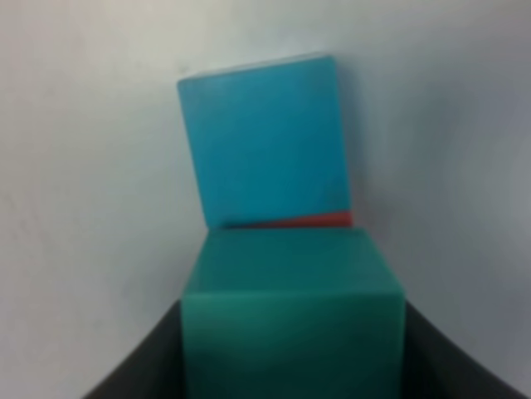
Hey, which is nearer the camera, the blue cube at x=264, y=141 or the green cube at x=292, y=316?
Closer: the green cube

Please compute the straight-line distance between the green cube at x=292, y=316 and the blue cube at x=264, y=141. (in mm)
Best guess: 52 mm.

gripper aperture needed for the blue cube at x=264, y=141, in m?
0.043 m wide.

